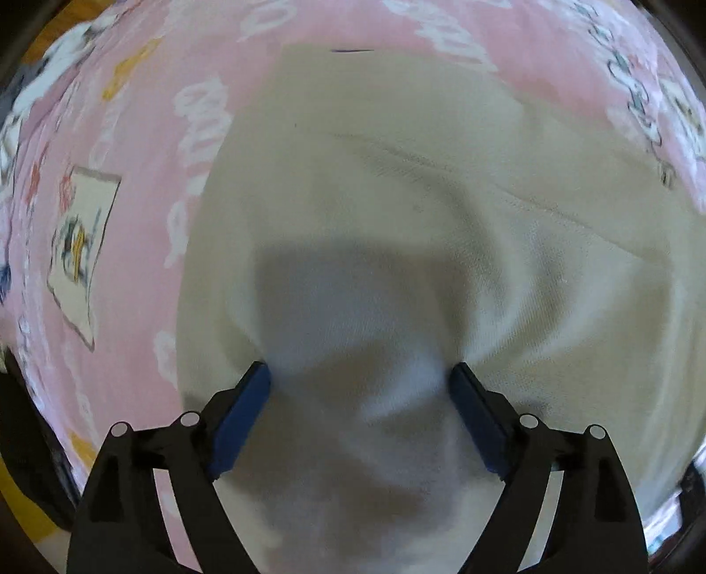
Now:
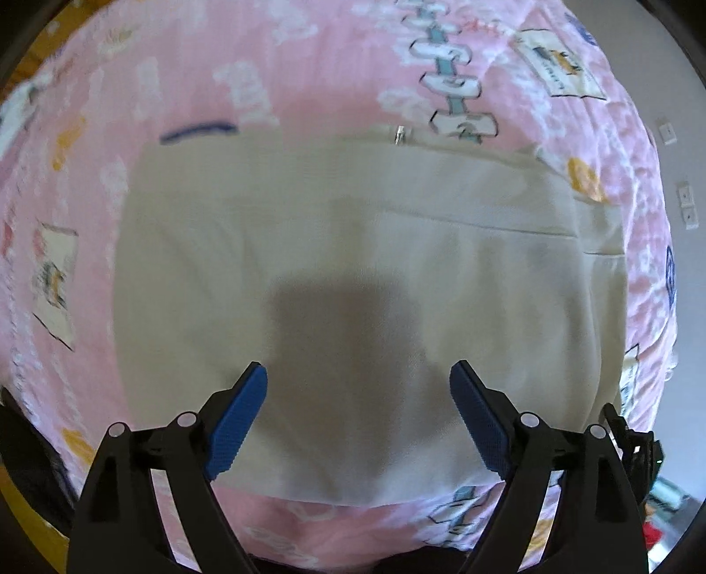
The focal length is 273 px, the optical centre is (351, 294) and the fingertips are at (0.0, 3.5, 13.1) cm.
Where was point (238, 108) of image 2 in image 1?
[440, 51]
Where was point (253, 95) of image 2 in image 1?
[462, 45]
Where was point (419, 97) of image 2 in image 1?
[635, 130]
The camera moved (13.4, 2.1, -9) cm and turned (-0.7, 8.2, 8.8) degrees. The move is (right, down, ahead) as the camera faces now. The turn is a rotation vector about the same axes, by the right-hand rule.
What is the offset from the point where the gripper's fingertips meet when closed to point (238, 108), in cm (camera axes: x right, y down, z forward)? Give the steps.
Match in image 1: (440, 51)
Lens distortion: too large to triangulate
Estimated depth ~ 20.9 cm
Right of the camera ~ -11.3 cm
Down from the camera ~ -18.6 cm
From the fingertips = (right, down, depth) - fingertips = (-11.3, -18.6, 20.9) - (0.0, 3.5, 13.1) = (-11.3, -22.1, 7.8) cm
If I closed now, would that point be between the fingertips? no
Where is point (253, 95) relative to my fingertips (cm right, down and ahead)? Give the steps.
Match in image 1: (462, 45)
Lens distortion: too large to triangulate
Estimated depth ~ 21.0 cm
Right of the camera ~ -10.0 cm
Down from the camera ~ -20.3 cm
From the fingertips = (right, down, depth) - fingertips = (-10.0, -20.3, 21.0) - (0.0, 3.5, 13.1) = (-10.0, -23.8, 7.9) cm
If I closed now, would that point be between the fingertips? no
